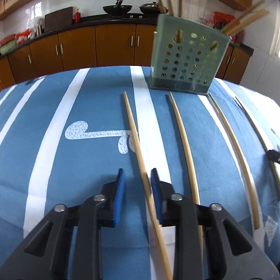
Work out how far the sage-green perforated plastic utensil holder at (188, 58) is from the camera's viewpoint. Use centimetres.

Its depth is about 18.6 centimeters.

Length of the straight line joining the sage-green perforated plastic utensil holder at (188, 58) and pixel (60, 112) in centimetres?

Just about 23.1 centimeters.

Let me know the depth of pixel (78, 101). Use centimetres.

About 20.0 centimeters.

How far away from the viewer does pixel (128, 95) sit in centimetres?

Looks like 21.7 centimeters.

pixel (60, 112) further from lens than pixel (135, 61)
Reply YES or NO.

NO

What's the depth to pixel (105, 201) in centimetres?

Estimated at 7.3 centimeters.

